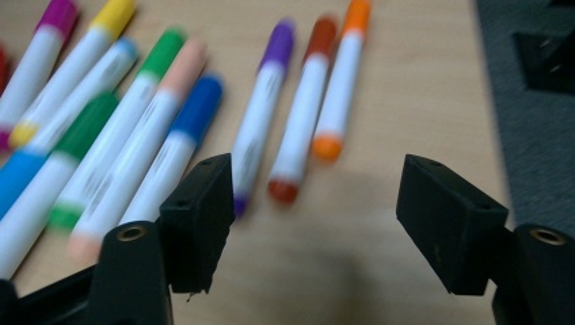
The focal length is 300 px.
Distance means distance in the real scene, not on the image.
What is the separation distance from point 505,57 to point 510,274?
1.382 m

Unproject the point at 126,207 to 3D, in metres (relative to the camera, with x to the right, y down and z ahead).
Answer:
(-0.072, 0.021, 0.133)

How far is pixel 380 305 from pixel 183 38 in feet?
0.629

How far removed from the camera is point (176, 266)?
0.233ft

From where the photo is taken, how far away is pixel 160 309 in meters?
0.047

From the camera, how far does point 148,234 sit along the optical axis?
6.5 cm

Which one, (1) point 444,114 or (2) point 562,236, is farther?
(1) point 444,114

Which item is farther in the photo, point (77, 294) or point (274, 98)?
point (274, 98)

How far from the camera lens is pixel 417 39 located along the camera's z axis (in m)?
0.203

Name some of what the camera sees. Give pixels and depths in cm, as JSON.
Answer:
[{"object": "red marker", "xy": [303, 113], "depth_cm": 15.7}]

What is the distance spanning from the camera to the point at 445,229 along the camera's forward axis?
74mm

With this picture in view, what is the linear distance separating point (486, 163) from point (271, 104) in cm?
11.5

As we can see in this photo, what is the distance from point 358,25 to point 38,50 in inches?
8.04

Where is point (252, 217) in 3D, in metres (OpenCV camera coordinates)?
(-0.016, 0.026, 0.139)

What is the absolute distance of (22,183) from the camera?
13.6 cm

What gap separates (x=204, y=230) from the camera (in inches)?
2.83

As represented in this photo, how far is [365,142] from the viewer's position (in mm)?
159

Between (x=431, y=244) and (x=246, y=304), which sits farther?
(x=246, y=304)
